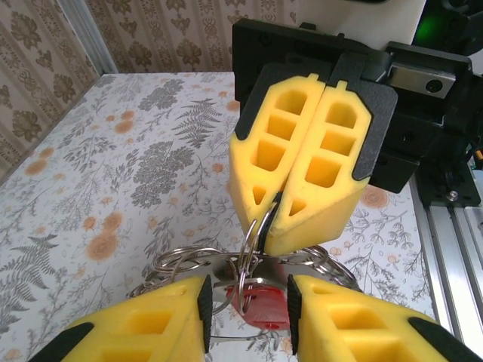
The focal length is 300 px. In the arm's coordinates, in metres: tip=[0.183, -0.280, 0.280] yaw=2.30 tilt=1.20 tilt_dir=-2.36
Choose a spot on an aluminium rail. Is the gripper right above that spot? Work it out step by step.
Aluminium rail: pixel (453, 250)
Spot straight below the gripper: below the image
Offset right in the image ≈ 0.221 m
Offset up in the image ≈ 0.142 m
Image right, in the arm's axes = (cos(yaw), sin(yaw)) = (cos(2.30), sin(2.30)) = (-0.666, 0.746)
Image up, in the arm's axes = (-sin(yaw), cos(yaw)) = (-0.746, -0.666)
Move = offset right · image right + offset up · image up = 0.221 · (-0.666, 0.746) + 0.142 · (-0.746, -0.666) = (-0.253, 0.070) m
Target = tip + move = (0.183, -0.280) + (-0.253, 0.070) = (-0.070, -0.210) m
Distance to move = √((-0.253)² + 0.070²) = 0.263 m
Lined up (within 0.02 m)? 0.263 ≥ 0.02, so no
